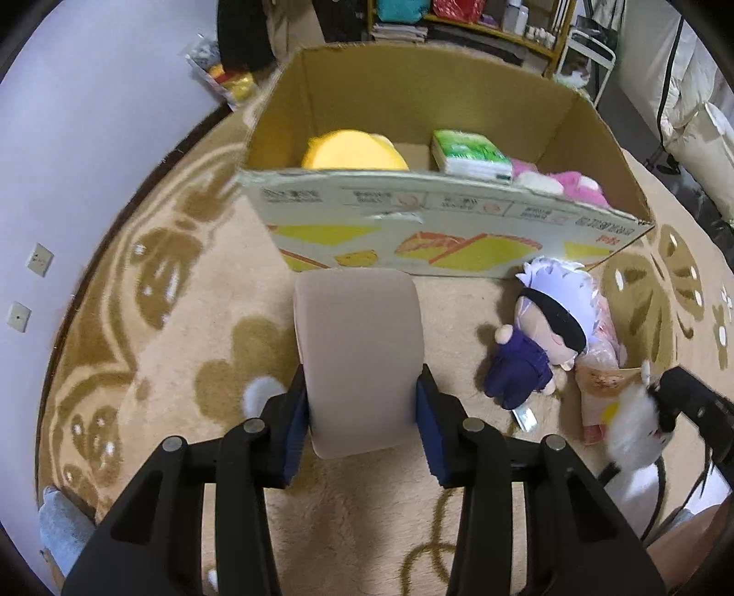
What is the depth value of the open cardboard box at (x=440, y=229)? 13.9 cm.
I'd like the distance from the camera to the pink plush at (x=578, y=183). 15.3 cm.
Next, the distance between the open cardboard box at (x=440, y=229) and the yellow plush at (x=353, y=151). 9.2 cm.
